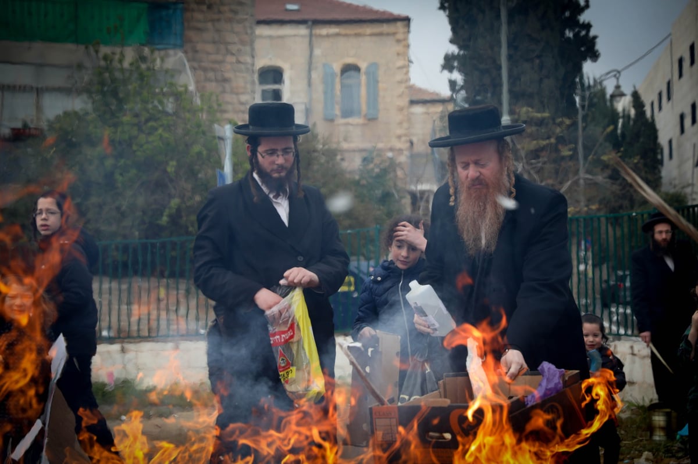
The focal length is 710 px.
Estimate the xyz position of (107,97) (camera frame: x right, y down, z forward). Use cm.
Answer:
(-477, -266, 1396)

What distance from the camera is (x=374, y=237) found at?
9.56 meters

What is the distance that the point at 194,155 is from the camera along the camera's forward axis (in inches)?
541

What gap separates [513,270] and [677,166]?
26.7 m

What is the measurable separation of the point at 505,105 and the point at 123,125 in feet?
24.8

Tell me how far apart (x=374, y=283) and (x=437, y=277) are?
6.29 ft

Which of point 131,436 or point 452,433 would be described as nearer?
point 452,433

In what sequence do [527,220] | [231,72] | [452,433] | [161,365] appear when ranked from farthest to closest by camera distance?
1. [231,72]
2. [161,365]
3. [527,220]
4. [452,433]

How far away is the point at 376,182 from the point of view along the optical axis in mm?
23797

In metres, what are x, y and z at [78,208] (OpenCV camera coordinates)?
(-5.01, -0.44, 13.06)

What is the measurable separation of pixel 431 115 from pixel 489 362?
2460 cm

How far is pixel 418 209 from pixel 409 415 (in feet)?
76.8

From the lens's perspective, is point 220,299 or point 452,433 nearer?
point 452,433

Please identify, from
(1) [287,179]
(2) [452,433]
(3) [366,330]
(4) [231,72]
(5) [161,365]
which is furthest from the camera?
(4) [231,72]

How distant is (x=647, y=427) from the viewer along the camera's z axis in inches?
276

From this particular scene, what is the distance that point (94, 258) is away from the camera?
5500 mm

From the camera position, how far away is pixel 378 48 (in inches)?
993

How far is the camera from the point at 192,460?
528 centimetres

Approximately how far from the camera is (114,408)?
856cm

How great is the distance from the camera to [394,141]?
2539 cm

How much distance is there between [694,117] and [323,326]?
22.9 metres

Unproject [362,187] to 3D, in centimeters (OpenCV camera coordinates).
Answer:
(43, -146, 2327)

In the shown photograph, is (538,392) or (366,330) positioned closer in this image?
(538,392)
